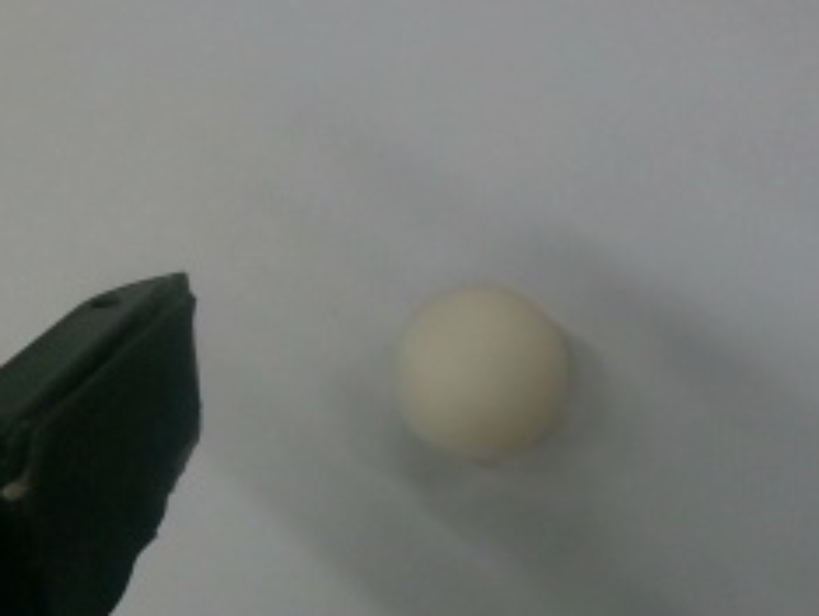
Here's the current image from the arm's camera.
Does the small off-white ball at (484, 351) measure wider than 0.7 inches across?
yep
